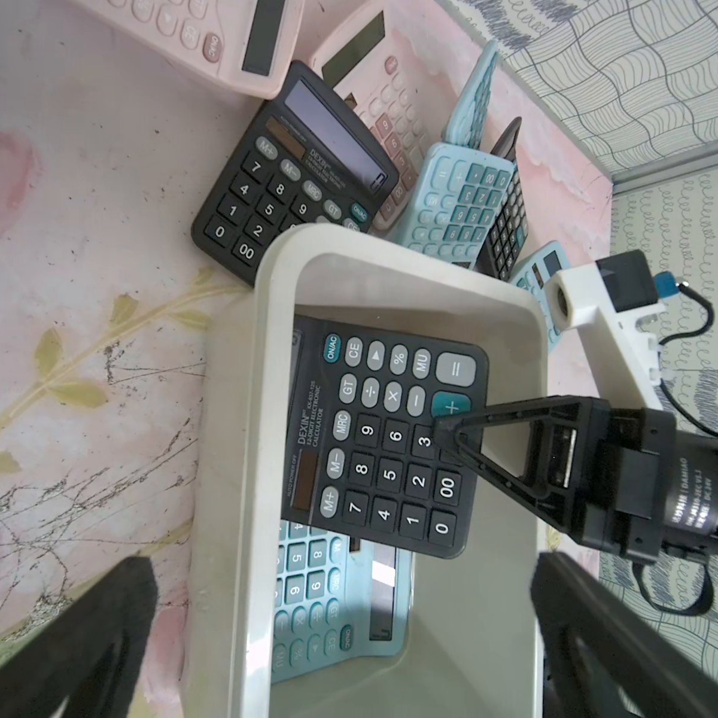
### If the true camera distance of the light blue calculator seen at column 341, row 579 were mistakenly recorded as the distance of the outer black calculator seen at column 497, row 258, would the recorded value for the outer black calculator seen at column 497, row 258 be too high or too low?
too low

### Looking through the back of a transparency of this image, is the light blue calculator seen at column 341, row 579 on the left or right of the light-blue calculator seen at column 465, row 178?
right

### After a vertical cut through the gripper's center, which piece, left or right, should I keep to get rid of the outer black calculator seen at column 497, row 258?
left

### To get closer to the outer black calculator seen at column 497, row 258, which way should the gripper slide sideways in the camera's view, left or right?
right

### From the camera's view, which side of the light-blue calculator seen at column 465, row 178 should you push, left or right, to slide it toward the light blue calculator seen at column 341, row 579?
right

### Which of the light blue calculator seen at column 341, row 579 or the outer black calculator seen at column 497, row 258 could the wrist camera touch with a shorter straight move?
the light blue calculator

